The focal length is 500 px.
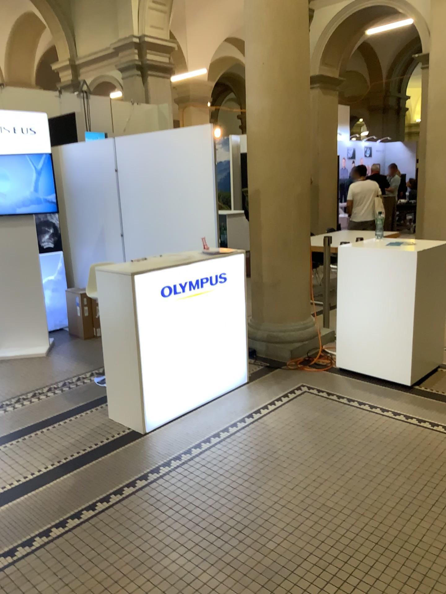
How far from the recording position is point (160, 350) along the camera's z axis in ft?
10.2

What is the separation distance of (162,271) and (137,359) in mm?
556

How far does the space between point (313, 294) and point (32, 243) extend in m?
2.61

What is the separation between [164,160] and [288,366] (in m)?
2.02

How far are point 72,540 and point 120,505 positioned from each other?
0.92 feet

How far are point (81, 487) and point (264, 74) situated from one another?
3.23 metres

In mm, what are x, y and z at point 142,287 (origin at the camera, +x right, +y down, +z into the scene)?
(-486, -45, 2941)

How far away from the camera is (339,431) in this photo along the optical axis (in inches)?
118

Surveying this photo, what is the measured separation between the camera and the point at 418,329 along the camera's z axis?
11.4ft

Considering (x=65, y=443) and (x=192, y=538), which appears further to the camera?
(x=65, y=443)

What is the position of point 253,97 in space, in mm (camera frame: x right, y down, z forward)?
(235, -1587, 3984)

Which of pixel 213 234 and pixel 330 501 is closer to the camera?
pixel 330 501

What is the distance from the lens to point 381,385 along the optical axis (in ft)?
12.0

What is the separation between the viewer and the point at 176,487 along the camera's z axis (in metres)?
2.51

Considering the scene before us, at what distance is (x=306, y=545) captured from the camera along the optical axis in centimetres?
208

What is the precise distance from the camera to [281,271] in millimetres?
4293

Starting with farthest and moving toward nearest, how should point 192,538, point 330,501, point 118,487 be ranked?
point 118,487 → point 330,501 → point 192,538

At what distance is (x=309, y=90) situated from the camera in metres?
4.11

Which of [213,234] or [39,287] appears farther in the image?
[39,287]

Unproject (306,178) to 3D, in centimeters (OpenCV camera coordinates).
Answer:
(70, -99, 421)

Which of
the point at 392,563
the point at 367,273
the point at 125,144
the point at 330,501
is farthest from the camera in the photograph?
the point at 125,144

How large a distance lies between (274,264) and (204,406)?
1458mm

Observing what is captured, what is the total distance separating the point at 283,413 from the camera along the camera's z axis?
10.7ft
